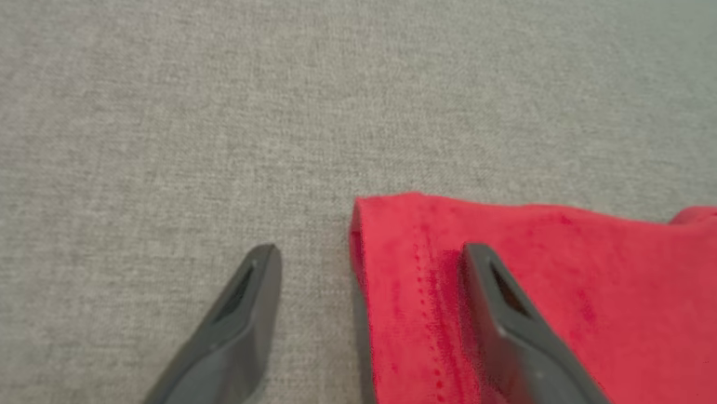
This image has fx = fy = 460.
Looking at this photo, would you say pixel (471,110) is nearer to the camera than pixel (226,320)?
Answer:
no
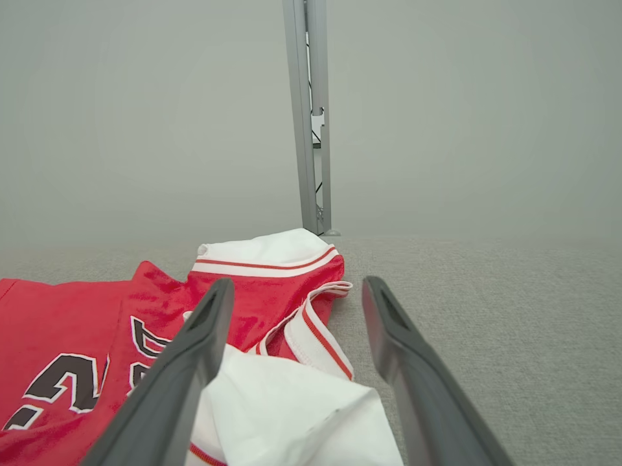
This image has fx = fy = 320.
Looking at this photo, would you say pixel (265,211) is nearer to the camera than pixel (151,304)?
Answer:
no
